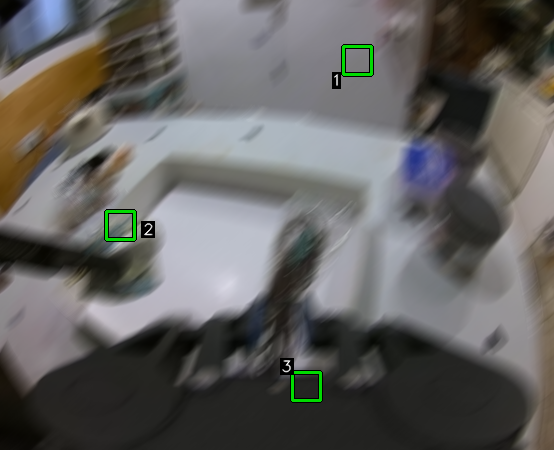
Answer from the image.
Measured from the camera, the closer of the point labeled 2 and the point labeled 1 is the point labeled 2.
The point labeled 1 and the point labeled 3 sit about 116.1 centimeters from each other.
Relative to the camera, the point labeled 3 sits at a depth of 5.3 centimeters.
